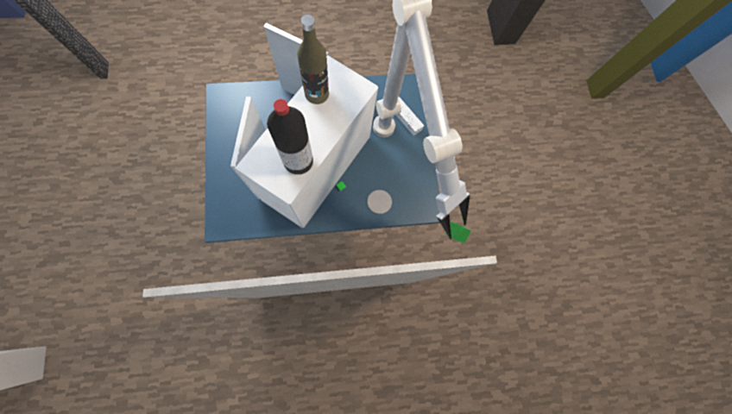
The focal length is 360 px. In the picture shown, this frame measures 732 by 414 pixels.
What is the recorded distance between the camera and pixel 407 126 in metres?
1.48

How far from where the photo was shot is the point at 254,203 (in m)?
1.37

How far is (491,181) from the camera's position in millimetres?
2476

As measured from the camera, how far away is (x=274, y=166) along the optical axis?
1.04 m

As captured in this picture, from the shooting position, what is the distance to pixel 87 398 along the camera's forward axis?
2001 mm

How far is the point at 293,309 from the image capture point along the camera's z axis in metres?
2.19

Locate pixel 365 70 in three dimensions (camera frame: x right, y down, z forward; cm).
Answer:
(-0.3, -100.2, 262.9)

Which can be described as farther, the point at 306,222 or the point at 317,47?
the point at 306,222

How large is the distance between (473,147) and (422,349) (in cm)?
140.0

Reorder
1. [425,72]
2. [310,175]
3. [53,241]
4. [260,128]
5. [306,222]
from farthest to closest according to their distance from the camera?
[53,241], [306,222], [260,128], [310,175], [425,72]

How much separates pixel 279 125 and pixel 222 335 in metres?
1.77

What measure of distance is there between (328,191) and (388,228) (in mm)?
1039

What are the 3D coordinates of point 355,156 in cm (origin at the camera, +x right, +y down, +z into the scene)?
(-4.3, -20.3, 144.0)

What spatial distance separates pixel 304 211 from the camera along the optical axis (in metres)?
1.22

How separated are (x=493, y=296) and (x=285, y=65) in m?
1.83

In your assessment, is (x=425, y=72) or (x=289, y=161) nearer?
(x=425, y=72)

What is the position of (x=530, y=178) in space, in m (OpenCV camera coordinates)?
(1.145, -0.195, 2.499)

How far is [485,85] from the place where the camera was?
2661 millimetres

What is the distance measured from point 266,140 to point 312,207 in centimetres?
31.7

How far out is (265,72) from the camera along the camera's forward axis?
2.57 metres

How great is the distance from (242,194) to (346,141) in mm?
487

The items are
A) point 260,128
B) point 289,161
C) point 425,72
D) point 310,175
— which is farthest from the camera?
point 260,128

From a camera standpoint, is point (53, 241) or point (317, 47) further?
point (53, 241)
